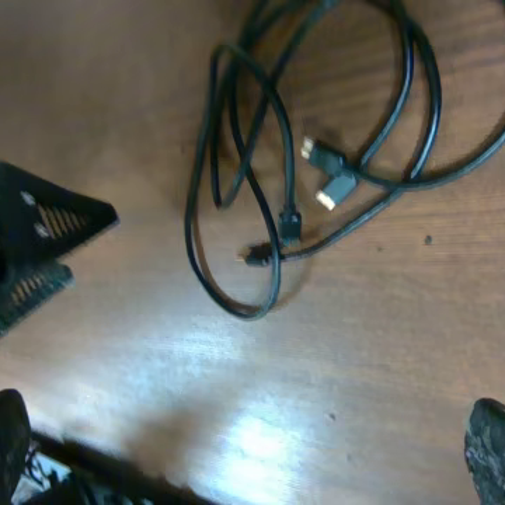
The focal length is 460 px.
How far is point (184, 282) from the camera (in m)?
0.394
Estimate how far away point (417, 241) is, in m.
0.265
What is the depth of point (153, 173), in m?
0.398
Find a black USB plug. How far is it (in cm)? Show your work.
Position in the image: (326, 159)
Edges: (320, 143), (341, 203)
Size in the image = √((341 − 320)² + (203 − 143)²) = 64 px
Real size ≈ 3.9 cm
Distance from the camera = focal length × real size / size in the image = 460 × 3.9 / 64 = 28.0 cm
